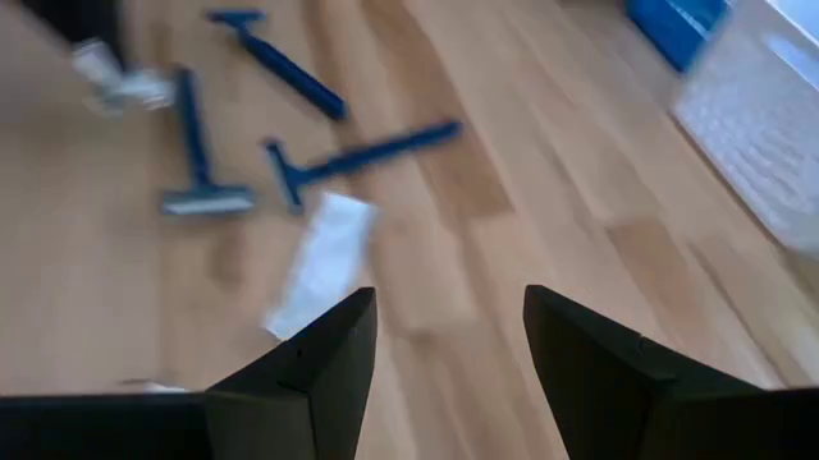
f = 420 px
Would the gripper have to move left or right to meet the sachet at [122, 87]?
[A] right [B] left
[B]
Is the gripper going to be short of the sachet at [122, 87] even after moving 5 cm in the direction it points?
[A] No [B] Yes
[B]
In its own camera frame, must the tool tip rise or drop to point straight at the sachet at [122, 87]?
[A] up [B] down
[A]
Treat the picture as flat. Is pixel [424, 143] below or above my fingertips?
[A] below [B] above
[B]
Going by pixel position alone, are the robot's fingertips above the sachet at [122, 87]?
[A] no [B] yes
[A]
